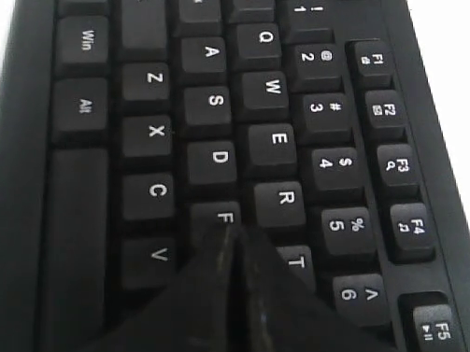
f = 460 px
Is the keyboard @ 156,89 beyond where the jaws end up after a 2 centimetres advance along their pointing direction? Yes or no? Yes.
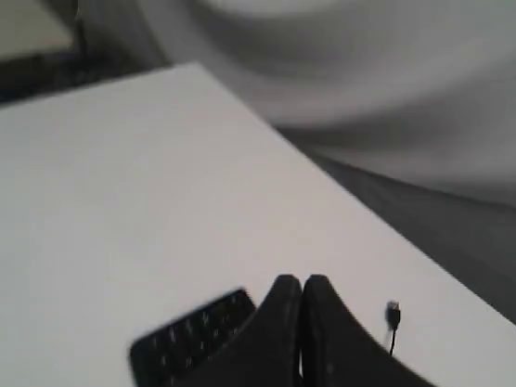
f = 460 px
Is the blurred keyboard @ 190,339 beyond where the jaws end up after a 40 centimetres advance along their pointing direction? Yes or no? No.
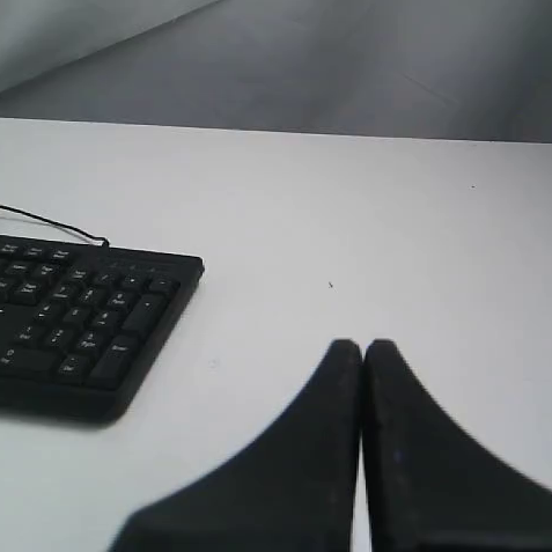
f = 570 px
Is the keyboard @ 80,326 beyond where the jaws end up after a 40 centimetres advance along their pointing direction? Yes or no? No.
